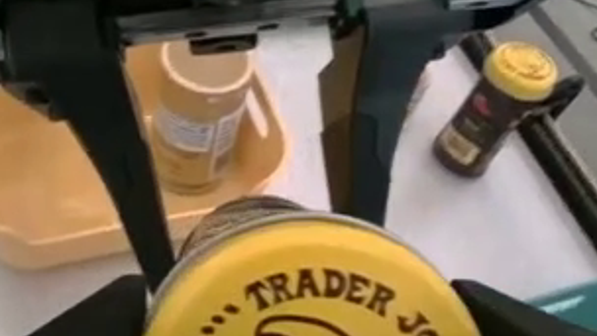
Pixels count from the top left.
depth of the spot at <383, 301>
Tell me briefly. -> The z-distance from the camera to the spot at <383, 301> is 3.2 inches.
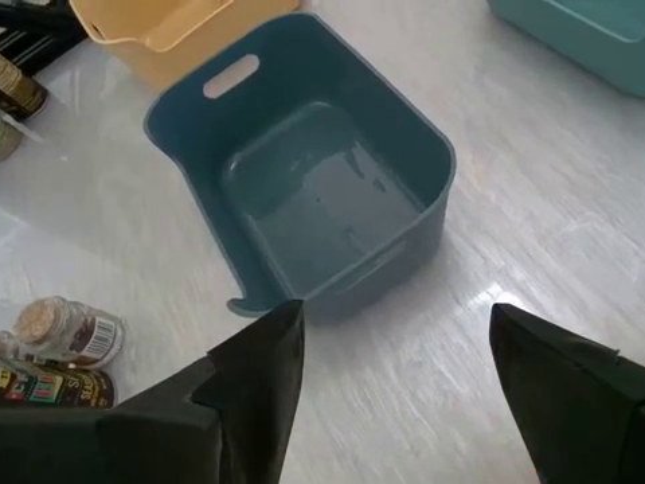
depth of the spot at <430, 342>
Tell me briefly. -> The z-distance from the camera to the spot at <430, 342> is 10.2 inches.
